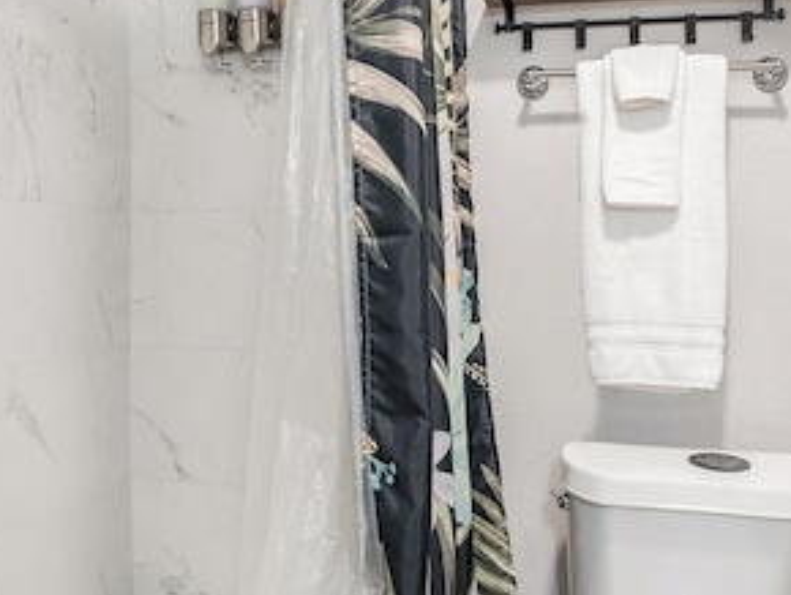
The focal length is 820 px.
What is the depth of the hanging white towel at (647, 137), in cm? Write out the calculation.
Edge pixels: (644, 45), (642, 209)
Physical size ≈ 31.3 cm
Size in pixels = √((644 - 642)² + (209 - 45)²) = 164 px
Depth = focal length · physical size / size in pixels = 820 · 31.3 / 164 = 156.5 cm
